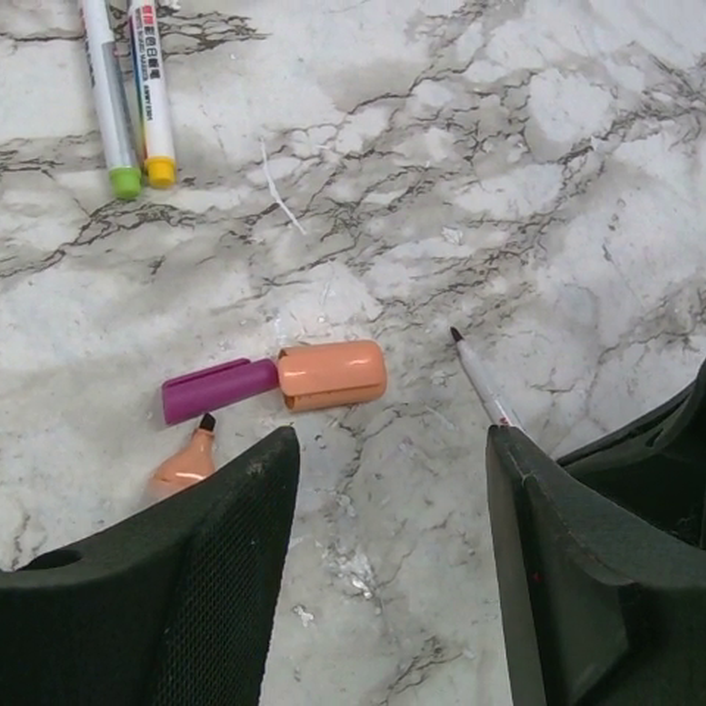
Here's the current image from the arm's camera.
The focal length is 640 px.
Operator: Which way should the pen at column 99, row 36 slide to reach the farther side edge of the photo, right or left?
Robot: Right
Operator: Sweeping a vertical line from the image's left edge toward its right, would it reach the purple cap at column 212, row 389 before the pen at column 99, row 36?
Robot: No
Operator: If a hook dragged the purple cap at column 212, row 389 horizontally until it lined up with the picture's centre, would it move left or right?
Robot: Right
